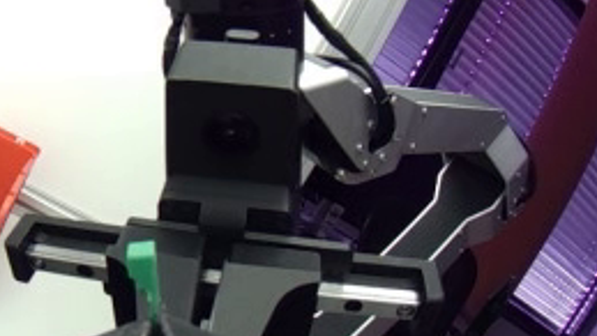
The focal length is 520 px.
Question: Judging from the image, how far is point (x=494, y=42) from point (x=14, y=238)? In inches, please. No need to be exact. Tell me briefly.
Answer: In the real scene, point (x=494, y=42) and point (x=14, y=238) are separated by 113 inches, point to point.

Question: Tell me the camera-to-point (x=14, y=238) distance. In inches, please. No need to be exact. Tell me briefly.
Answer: Point (x=14, y=238) sits 7 inches from the camera.

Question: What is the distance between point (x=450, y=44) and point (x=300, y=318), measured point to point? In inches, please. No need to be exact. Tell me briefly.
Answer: Point (x=450, y=44) and point (x=300, y=318) sit about 103 inches from each other.

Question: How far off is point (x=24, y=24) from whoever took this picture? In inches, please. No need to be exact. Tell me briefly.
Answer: Seen from the camera, point (x=24, y=24) lies at a depth of 26 inches.

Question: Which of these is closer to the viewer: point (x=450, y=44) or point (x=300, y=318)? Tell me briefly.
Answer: Of point (x=450, y=44) and point (x=300, y=318), the lower depth value goes to point (x=300, y=318).

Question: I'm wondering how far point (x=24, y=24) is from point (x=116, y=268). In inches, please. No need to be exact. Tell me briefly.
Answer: The vector from point (x=116, y=268) to point (x=24, y=24) has a length of 25 inches.

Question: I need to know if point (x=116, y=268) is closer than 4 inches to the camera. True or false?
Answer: False.

